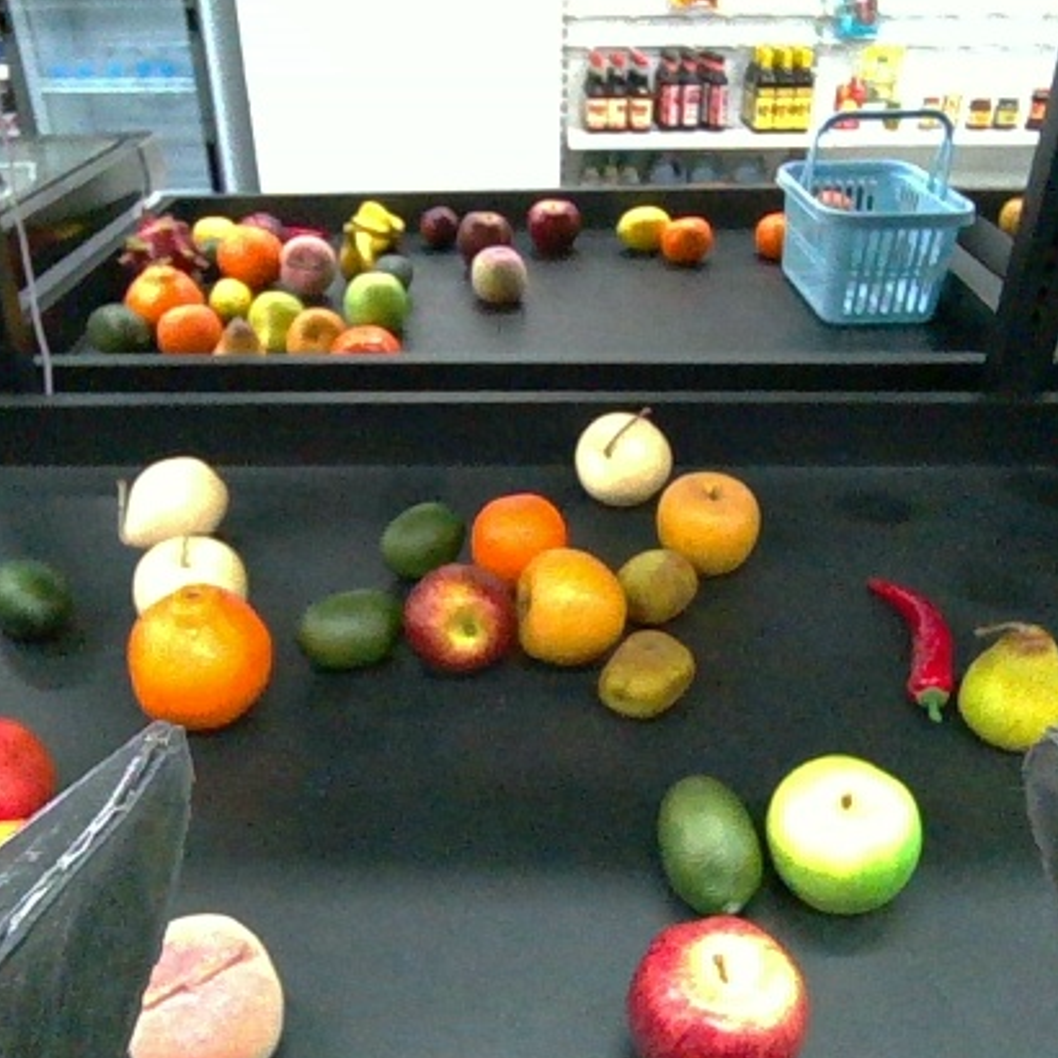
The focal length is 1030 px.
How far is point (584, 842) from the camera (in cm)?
63.0
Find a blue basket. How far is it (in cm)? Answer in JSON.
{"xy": [876, 238], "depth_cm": 137.2}
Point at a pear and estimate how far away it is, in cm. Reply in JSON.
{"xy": [1023, 690], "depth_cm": 67.4}
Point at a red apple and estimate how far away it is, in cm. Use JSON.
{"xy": [718, 1012], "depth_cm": 45.4}
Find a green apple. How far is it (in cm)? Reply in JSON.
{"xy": [842, 832], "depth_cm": 55.9}
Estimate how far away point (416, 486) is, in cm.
102.9
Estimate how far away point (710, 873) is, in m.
0.558
